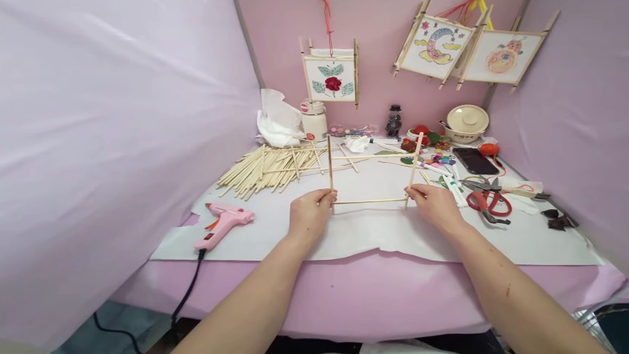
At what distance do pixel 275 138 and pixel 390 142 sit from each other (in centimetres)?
38.4

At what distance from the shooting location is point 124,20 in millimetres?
381

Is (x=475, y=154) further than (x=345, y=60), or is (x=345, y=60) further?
(x=475, y=154)

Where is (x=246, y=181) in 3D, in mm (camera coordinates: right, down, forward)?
(-165, 10, 641)

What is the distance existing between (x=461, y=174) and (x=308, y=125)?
0.54 metres

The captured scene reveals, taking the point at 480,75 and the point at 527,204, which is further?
the point at 480,75

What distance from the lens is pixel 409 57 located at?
0.52 metres

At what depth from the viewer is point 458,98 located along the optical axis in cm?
68.4

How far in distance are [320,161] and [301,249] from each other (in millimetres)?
376

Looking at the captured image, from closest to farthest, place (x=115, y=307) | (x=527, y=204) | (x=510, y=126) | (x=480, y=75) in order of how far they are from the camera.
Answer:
(x=527, y=204)
(x=480, y=75)
(x=510, y=126)
(x=115, y=307)

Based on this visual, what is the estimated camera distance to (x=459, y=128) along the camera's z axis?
68.0 centimetres

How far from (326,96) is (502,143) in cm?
56.6

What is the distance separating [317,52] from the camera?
0.66m

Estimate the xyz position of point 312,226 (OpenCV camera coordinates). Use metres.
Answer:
(0.000, 0.104, 0.393)

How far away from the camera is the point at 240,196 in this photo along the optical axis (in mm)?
602

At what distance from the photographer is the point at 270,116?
828mm

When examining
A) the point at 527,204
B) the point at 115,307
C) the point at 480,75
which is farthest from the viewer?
the point at 115,307

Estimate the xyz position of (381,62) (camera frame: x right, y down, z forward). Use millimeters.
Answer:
(208, -481, 670)

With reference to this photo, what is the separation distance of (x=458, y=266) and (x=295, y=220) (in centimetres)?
28.8

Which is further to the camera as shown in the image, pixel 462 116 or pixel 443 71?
pixel 462 116

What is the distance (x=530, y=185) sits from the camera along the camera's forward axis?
1.566 feet

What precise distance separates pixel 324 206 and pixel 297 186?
189 mm

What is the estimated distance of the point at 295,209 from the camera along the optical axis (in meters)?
0.41
